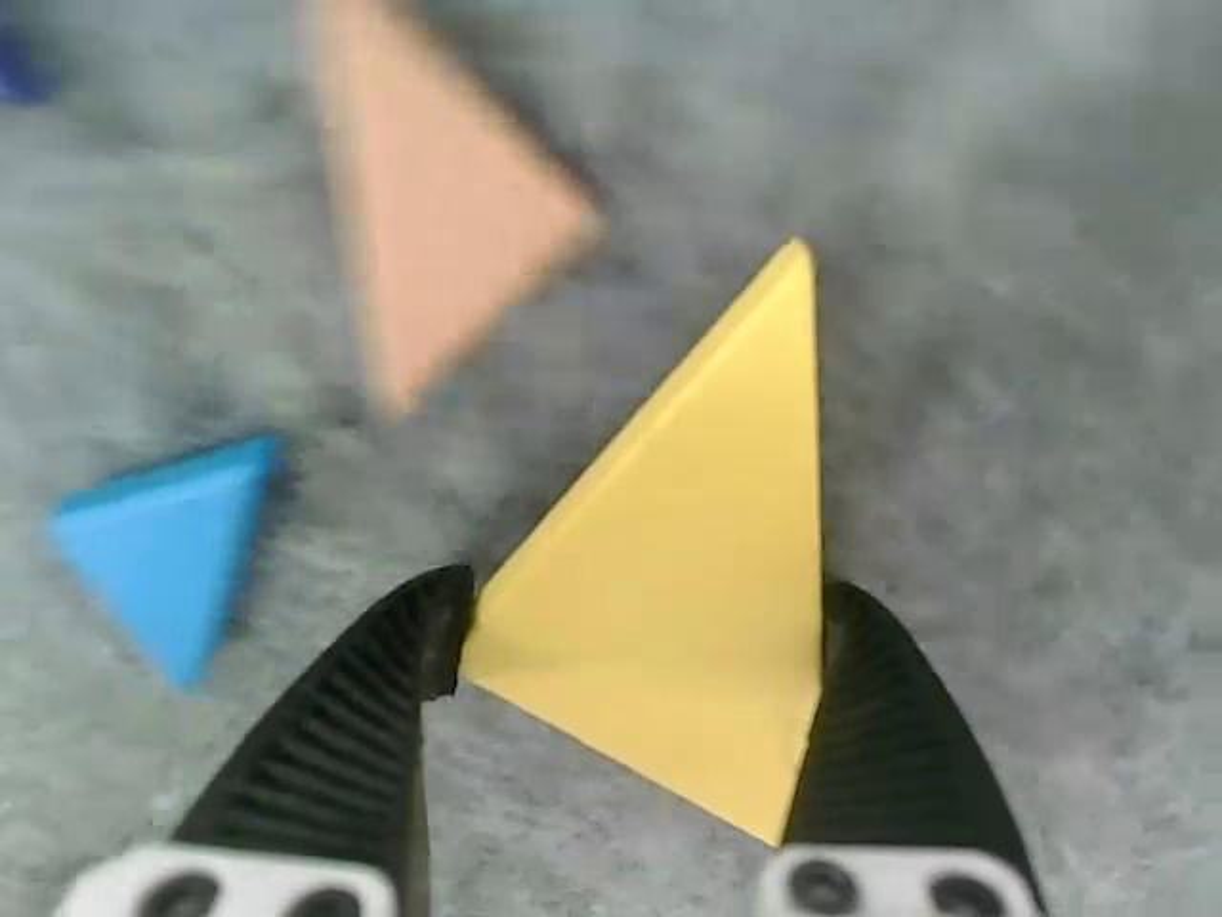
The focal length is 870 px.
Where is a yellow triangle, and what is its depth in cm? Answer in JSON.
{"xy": [690, 572], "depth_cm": 11.1}
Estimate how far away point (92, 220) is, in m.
0.102
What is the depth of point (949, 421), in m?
0.102
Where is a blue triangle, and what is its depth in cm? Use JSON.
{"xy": [163, 545], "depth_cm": 11.6}
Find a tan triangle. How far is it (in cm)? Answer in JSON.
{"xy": [430, 249], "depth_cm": 9.7}
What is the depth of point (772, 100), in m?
0.086
